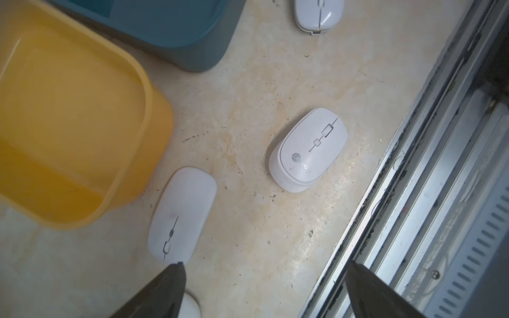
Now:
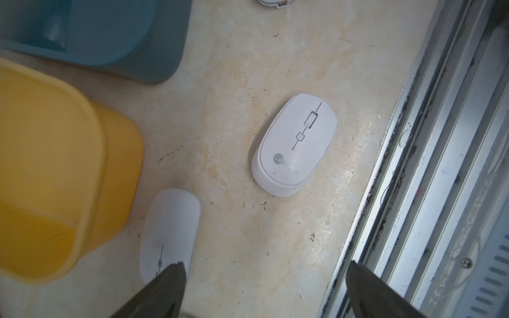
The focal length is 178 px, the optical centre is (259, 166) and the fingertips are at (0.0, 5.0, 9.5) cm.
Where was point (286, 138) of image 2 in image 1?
[305, 141]
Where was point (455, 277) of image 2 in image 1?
[425, 285]
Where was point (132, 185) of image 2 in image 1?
[156, 158]
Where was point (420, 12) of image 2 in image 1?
[422, 63]
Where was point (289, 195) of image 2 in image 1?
[298, 191]
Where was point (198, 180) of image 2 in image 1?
[217, 165]
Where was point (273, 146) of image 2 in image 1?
[293, 146]
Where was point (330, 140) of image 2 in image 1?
[340, 151]
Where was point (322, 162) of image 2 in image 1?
[329, 169]
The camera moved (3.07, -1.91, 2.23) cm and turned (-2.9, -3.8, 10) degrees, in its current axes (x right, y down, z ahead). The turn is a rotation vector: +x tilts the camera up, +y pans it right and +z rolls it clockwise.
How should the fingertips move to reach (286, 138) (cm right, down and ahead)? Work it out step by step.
In image 1: (305, 141)
Lens distortion: small
With the camera's turn undone = (305, 141) rotated by (2.9, 3.8, -10) degrees = (312, 122)
Disparity in x = 312 - 286 = 26 px
Pixels from centre = 312 - 259 = 53 px
Depth = (focal length * move right - pixels from centre * move ahead) / disparity = (178 * 3.07 - 53 * 2.23) / 26 = (546.46 - 118.19) / 26 = 428.27 / 26 = 16.5 cm
Right of the camera ≈ 2.5 cm
Down from the camera ≈ -2.4 cm
Offset = (right, down, depth) - fingertips = (2.5, -2.4, 16.5) - (0.0, 5.0, 9.5) = (2.5, -7.4, 7.0) cm
Between the fingers? no
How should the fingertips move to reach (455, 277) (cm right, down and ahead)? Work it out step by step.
In image 1: (425, 285)
Lens distortion: small
With the camera's turn undone = (425, 285) rotated by (2.9, 3.8, -10) degrees = (462, 248)
Disparity in y = 248 - 277 = -29 px
Pixels from centre = 248 - 166 = 82 px
Depth = (focal length * move down - pixels from centre * move ahead) / disparity = (178 * (-1.91) - 82 * 2.23) / (-29) = (-339.98 - 182.86) / (-29) = -522.84 / (-29) = 18.0 cm
Right of the camera ≈ 19.9 cm
Down from the camera ≈ 10.5 cm
Offset = (right, down, depth) - fingertips = (19.9, 10.5, 18.0) - (0.0, 5.0, 9.5) = (19.9, 5.5, 8.5) cm
Between the fingers? no
